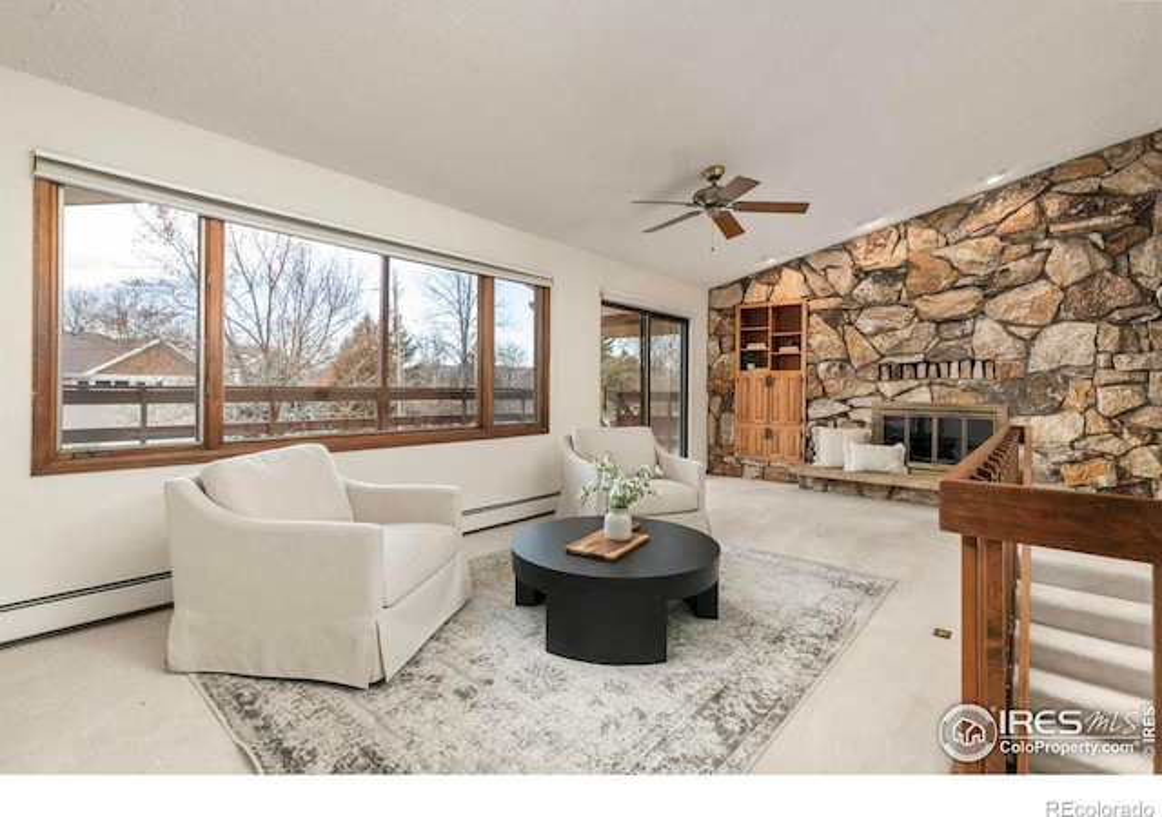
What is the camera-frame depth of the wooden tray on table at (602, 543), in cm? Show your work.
Edges: (565, 547), (644, 544)
Actual size across the view ≈ 37.0 cm
Apparent size = √((644 - 565)² + (547 - 544)²) = 79 px
Focal length ≈ 530 px
Distance = focal length · actual size / apparent size = 530 · 37.0 / 79 = 248.2 cm
